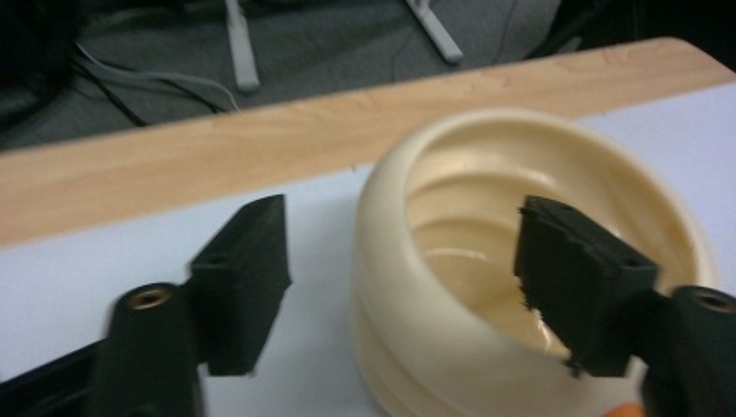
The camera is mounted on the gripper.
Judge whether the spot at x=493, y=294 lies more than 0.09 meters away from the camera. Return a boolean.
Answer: true
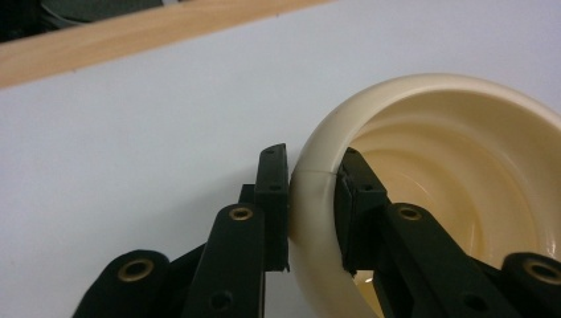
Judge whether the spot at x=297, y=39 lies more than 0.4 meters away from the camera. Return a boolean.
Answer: false
